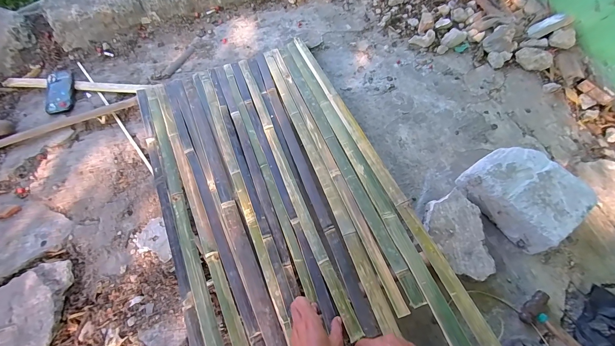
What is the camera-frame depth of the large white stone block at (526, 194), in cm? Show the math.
Edge pixels: (489, 152), (570, 233)
Real size across the line of sight ≈ 27.8 cm
Apparent size = √((570 − 489)² + (233 − 152)²) = 115 px
Focal length ≈ 280 px
Distance from the camera = focal length × real size / apparent size = 280 × 27.8 / 115 = 67.7 cm
